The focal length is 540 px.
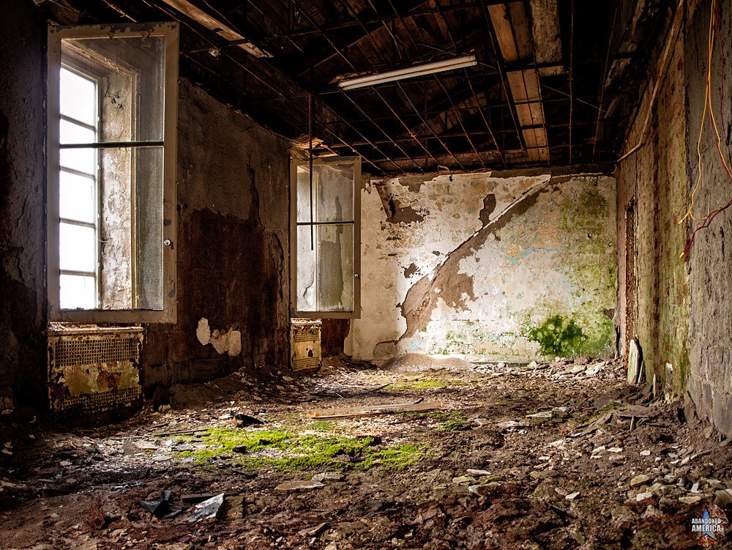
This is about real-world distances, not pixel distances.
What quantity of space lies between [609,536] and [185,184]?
3964mm

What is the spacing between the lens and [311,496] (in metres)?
2.54

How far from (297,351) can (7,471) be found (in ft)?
12.8

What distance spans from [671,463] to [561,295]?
5186 mm

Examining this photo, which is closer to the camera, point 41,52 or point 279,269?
point 41,52

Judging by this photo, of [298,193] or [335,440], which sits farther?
[298,193]

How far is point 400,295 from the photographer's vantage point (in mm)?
8289

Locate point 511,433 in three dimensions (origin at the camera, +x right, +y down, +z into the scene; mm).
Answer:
(992, 1085, 3672)

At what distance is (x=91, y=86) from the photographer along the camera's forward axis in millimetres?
3984

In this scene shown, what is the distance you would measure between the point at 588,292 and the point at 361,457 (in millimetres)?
5395

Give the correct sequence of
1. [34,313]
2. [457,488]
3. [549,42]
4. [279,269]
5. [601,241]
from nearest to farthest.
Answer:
[457,488] → [34,313] → [549,42] → [279,269] → [601,241]

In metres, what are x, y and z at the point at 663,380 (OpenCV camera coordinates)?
(2.26, 0.80, 4.07)

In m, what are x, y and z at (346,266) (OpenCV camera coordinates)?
(-0.22, -0.10, 6.14)

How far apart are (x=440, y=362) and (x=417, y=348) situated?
452mm

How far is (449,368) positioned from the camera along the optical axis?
7.57 m

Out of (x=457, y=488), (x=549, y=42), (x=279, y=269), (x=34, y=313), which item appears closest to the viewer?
(x=457, y=488)

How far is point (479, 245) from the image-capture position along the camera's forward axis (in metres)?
7.89

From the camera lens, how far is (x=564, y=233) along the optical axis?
24.9ft

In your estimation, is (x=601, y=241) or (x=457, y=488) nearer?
(x=457, y=488)

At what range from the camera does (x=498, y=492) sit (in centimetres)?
249

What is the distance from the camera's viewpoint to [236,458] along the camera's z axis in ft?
10.4

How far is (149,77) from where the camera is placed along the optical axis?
3.60 metres

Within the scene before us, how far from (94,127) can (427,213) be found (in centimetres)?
515
